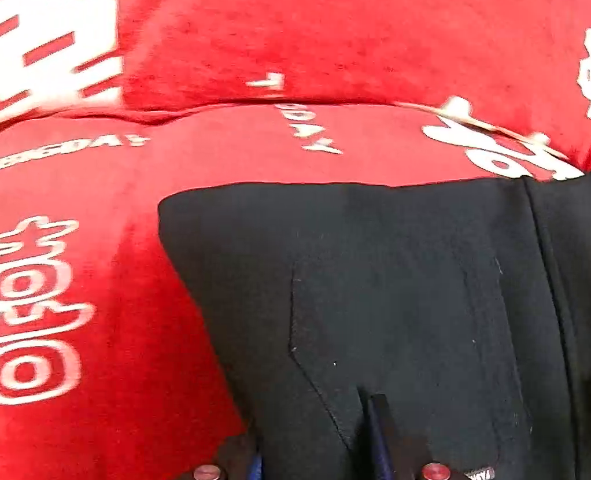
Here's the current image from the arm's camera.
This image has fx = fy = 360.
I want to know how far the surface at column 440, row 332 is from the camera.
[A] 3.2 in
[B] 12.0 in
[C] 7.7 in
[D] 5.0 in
[D]

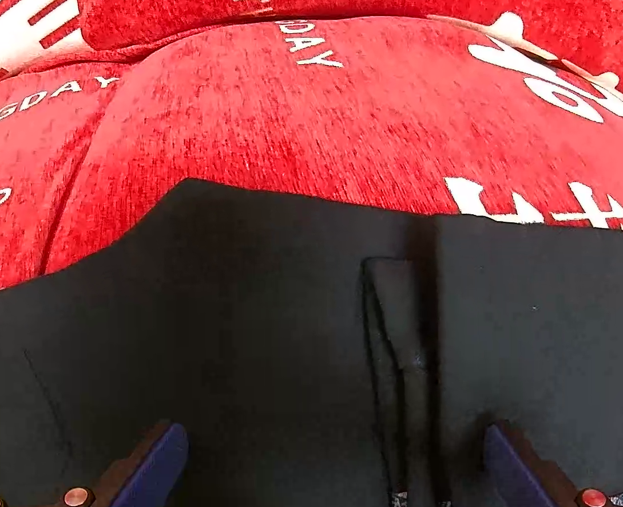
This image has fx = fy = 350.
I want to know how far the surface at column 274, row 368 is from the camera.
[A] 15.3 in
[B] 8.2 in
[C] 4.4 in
[C]

